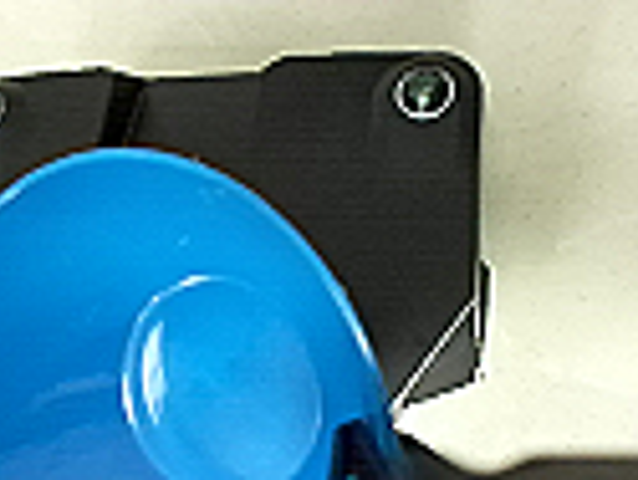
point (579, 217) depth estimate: 26.1 in
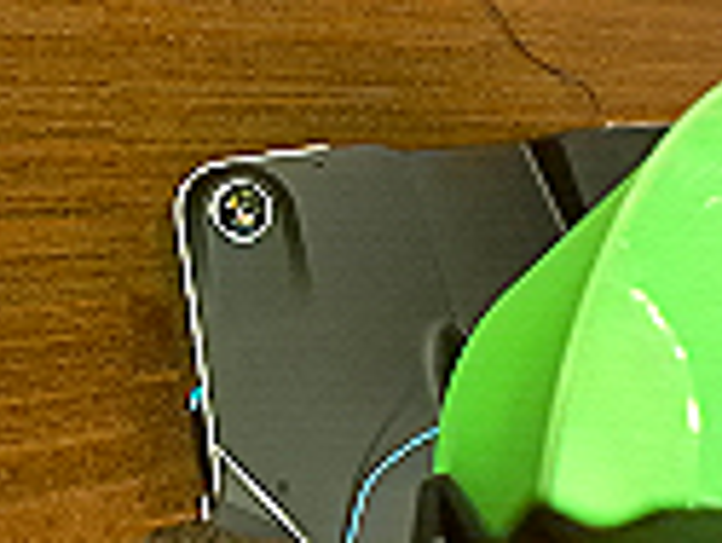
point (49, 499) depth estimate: 25.0 in
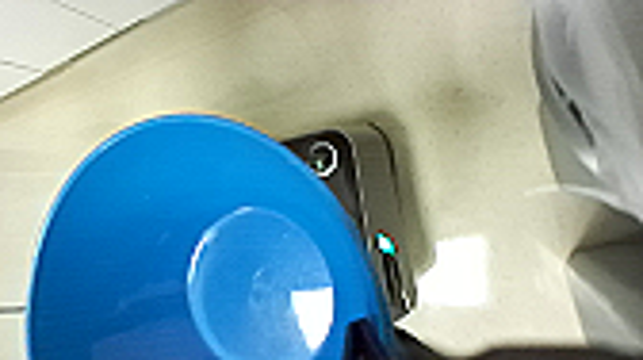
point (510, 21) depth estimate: 27.5 in
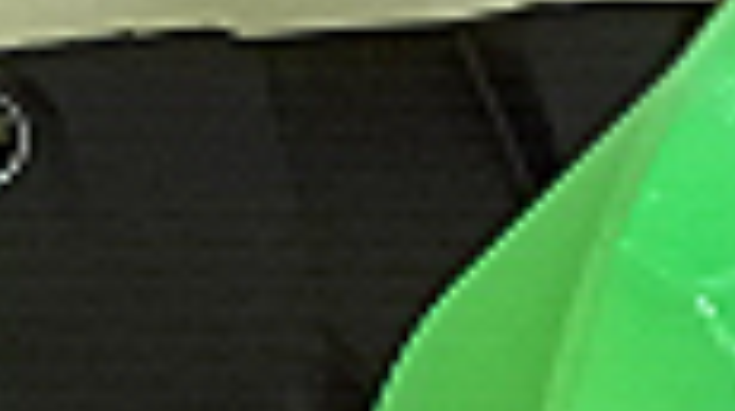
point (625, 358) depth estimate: 7.6 in
